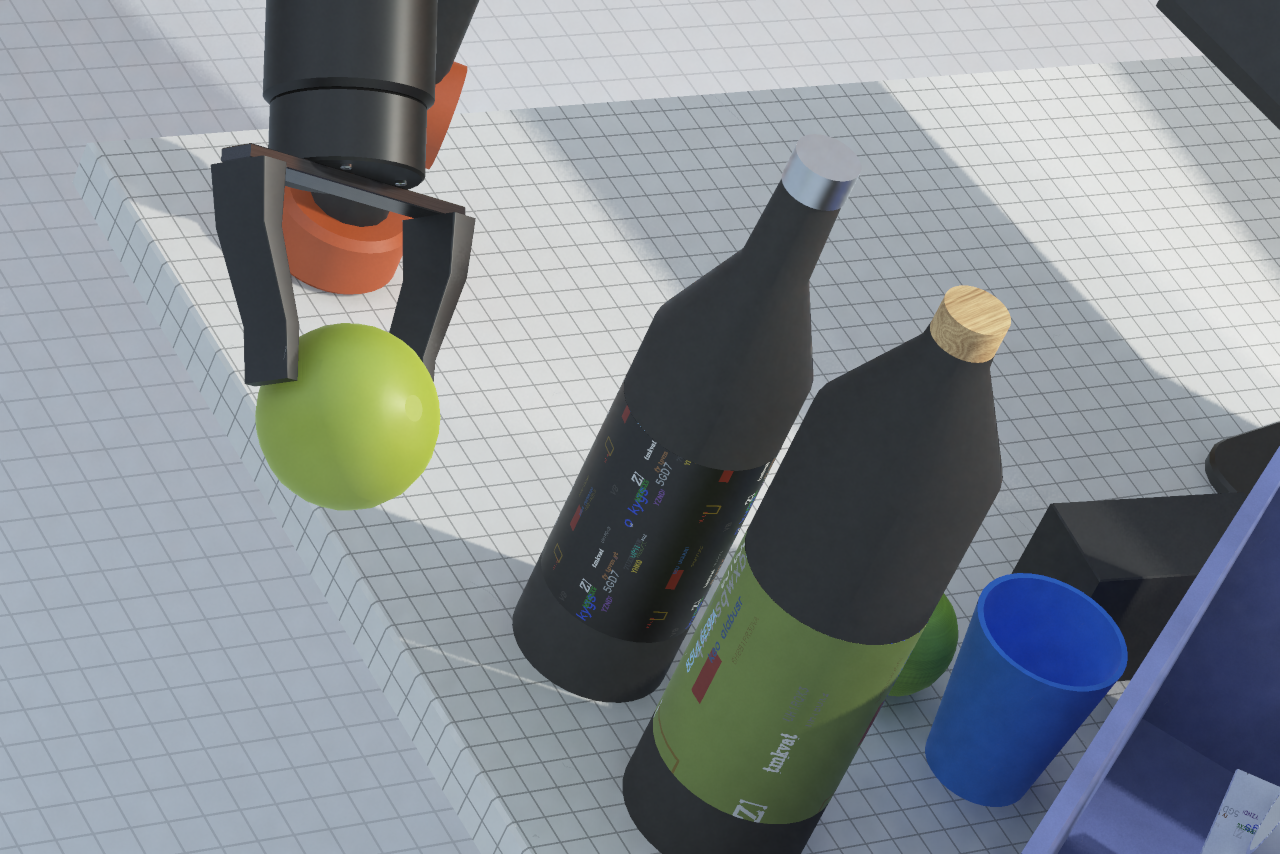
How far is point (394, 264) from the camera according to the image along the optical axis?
8.482 ft

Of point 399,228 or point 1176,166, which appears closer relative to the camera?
point 399,228

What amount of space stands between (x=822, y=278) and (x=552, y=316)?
0.562ft

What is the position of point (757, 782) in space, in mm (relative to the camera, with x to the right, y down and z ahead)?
(51, 155, 2335)

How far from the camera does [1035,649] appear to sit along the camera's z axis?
8.151 feet

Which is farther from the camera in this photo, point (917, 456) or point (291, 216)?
point (291, 216)

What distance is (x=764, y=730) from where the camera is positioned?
7.600 ft

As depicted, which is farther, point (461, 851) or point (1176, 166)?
point (461, 851)

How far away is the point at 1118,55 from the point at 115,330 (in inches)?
39.45

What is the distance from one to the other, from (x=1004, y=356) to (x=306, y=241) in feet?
1.285

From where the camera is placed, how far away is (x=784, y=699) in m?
2.304

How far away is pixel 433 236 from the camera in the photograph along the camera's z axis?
7.259 feet

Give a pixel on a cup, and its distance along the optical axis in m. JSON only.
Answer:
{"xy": [1021, 686], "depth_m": 2.415}

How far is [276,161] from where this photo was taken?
83.57 inches

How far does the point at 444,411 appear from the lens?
100.23 inches

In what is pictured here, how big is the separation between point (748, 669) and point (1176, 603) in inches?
12.61

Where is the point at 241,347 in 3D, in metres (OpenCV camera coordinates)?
(-0.189, -0.038, 2.527)

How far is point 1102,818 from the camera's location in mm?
2494
